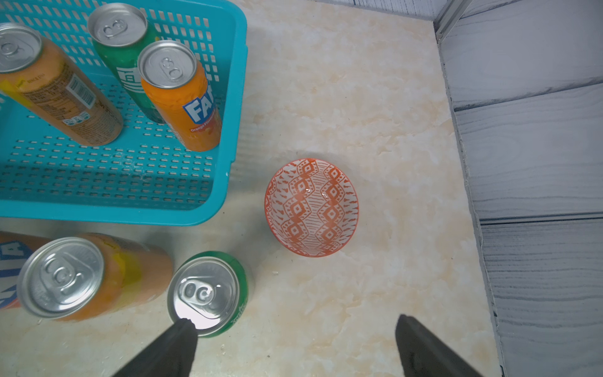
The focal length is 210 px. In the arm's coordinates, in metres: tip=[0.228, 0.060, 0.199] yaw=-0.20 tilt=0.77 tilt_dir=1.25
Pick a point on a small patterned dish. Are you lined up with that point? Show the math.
Small patterned dish: at (311, 207)
Where the gripper would land if it went straight down: (281, 288)
Error right in the picture ≈ 0.039 m
Error up in the picture ≈ 0.101 m
Picture right, in the arm's axes = (cos(yaw), sin(yaw)) = (cos(-0.20), sin(-0.20)) = (0.980, -0.199)
Picture up, in the arm's axes = (-sin(yaw), cos(yaw)) = (0.199, 0.980)
Move = error right × picture right + error up × picture up = 0.039 × (0.980, -0.199) + 0.101 × (0.199, 0.980) = (0.058, 0.091) m
New position = tip + move = (0.228, 0.060) + (0.058, 0.091) = (0.286, 0.151) m
Length of the move = √(0.058² + 0.091²) = 0.108 m
Lined up (within 0.02 m)? 0.108 ≥ 0.02, so no
